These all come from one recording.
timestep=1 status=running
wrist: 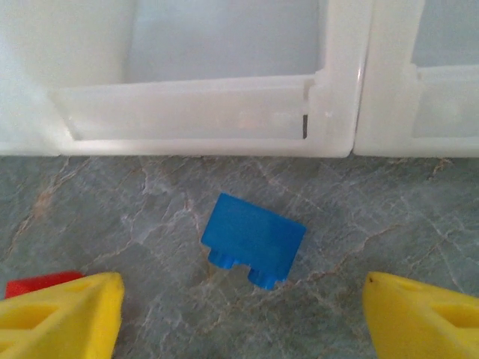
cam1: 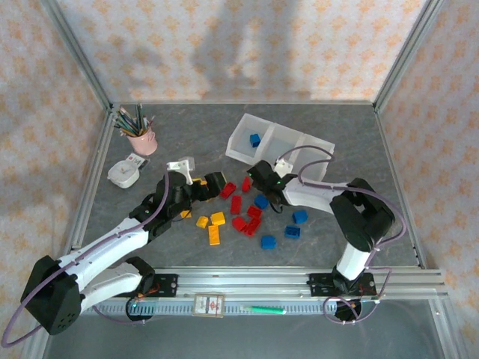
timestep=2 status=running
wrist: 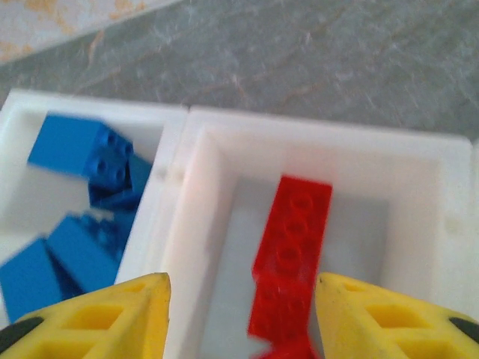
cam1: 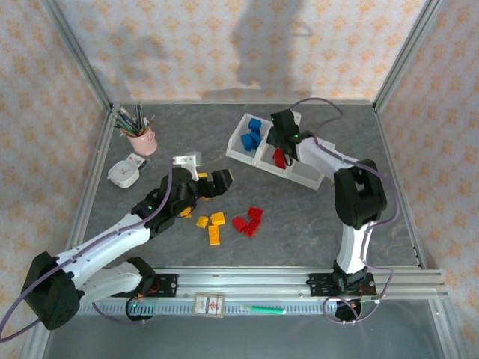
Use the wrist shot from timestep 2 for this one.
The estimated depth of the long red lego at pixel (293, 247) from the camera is 15.3 cm.
